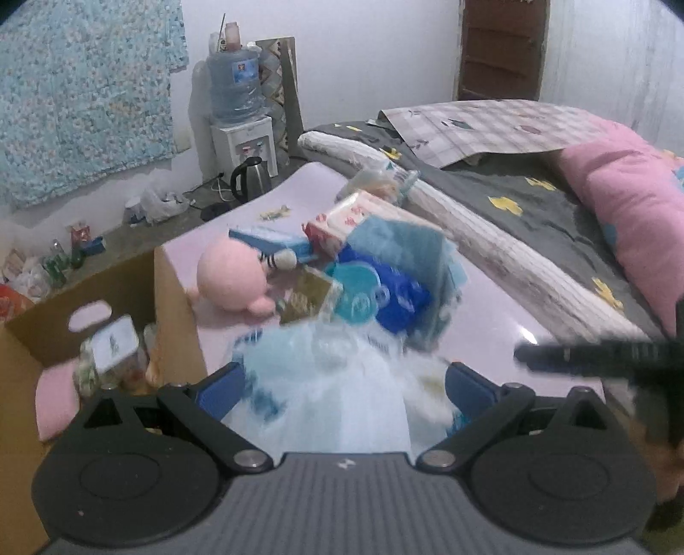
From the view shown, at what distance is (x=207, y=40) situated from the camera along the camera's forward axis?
3.762 ft

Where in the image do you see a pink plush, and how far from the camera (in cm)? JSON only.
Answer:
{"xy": [233, 279], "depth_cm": 35.7}

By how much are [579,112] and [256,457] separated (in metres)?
1.276

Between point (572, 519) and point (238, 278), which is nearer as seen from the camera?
point (572, 519)

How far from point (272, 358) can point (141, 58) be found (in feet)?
5.579

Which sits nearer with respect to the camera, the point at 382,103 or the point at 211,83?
the point at 211,83

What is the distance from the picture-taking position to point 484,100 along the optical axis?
820mm

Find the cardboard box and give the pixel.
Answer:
(177, 307)

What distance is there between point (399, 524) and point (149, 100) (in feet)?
5.951

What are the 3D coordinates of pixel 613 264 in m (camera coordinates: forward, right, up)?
(0.402, 0.458, 0.047)

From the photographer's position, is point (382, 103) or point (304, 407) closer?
point (304, 407)

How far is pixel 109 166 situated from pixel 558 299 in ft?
6.088

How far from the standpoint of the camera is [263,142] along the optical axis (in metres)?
1.520

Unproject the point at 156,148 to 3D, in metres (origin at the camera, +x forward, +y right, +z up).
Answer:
(1.353, -1.004, 0.762)

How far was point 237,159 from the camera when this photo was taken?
1.485 meters

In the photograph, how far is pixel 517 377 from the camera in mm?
305

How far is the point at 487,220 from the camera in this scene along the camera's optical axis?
439 mm

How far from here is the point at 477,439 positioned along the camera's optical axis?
0.066 m

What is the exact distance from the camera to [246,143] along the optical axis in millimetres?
1466
